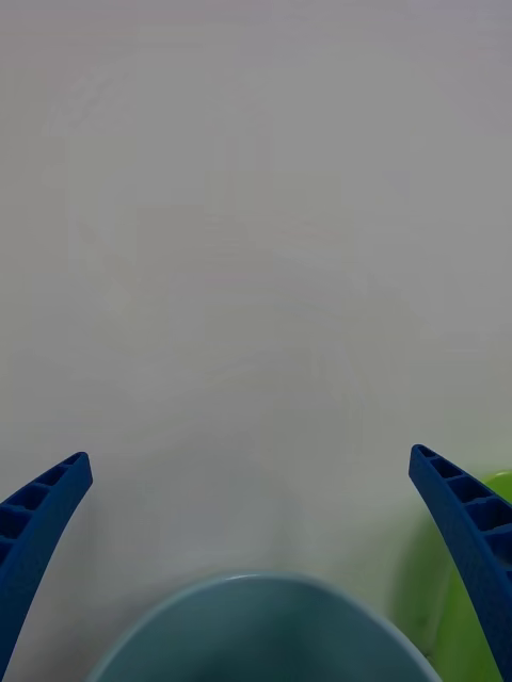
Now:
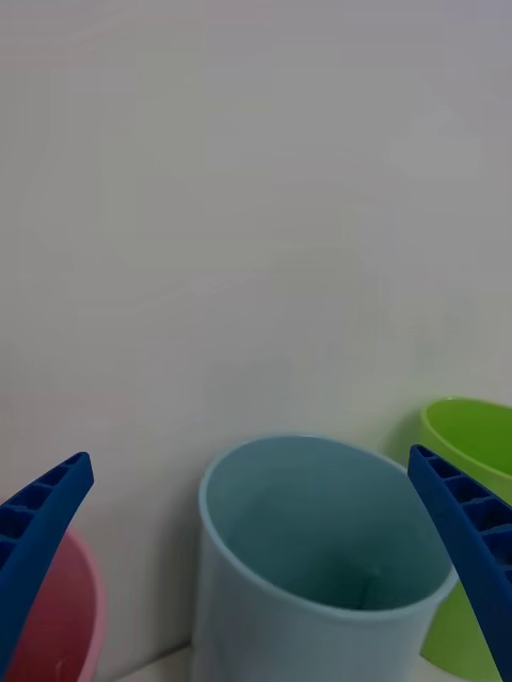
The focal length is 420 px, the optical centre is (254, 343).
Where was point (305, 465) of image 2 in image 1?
[270, 619]
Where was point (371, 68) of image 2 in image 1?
out of view
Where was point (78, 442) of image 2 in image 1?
out of view
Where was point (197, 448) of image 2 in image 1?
[97, 612]
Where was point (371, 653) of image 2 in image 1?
out of view
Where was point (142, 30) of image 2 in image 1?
out of view
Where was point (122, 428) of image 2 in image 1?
out of view
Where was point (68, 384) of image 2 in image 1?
out of view
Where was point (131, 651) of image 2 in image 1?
out of view
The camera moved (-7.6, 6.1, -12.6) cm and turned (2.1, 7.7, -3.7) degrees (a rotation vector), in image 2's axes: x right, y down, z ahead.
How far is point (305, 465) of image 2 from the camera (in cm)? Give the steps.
Match in image 1: (270, 619)
Lens distortion: small
With the camera's turn undone = (270, 619) rotated by (-2.1, -7.7, 3.7) degrees = (194, 642)
Disparity in y = 642 − 465 = 177 px
Pixels from centre = 642 − 343 = 299 px
Depth = (focal length × move down − pixels from centre × move ahead) / disparity = (420 × 6.1 − 299 × (-12.6)) / 177 = (2562 − (-3767.4)) / 177 = 6329.4 / 177 = 35.8 cm
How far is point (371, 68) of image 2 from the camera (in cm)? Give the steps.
Match in image 1: out of view, so can't triangulate
Depth by eye ≈ 28.1 cm
